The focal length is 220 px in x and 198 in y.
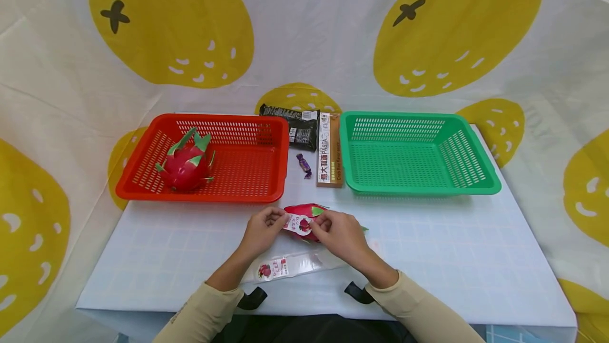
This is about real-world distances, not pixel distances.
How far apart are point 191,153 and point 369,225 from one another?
47.6 cm

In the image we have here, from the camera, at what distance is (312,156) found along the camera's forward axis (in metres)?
0.65

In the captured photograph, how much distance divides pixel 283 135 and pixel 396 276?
399mm

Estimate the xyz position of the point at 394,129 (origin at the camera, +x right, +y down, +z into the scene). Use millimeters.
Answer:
(262, -133, 646)

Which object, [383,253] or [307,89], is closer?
[383,253]

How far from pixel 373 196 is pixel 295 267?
27.7 centimetres

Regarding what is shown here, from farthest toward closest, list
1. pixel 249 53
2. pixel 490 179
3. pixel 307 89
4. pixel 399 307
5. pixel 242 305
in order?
pixel 307 89 → pixel 249 53 → pixel 490 179 → pixel 242 305 → pixel 399 307

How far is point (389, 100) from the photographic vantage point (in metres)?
0.67

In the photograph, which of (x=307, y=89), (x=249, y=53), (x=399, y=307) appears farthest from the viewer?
(x=307, y=89)

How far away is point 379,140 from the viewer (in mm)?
683

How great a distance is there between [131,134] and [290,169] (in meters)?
0.41

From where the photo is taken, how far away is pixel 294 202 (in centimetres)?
57.7

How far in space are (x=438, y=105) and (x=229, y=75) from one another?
2.068 ft

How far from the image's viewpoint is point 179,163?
0.50 m

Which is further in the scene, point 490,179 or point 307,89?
point 307,89

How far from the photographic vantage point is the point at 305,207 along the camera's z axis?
0.47 m

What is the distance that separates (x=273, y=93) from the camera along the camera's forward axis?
0.68m

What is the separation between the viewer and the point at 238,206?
0.55m

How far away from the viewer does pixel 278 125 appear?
57.7 cm

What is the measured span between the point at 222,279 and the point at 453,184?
0.61 metres

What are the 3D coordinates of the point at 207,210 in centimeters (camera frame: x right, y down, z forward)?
(-23.9, 10.9, 53.9)

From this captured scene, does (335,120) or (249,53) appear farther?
(335,120)

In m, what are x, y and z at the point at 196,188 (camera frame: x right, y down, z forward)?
(-0.283, 0.052, 0.569)
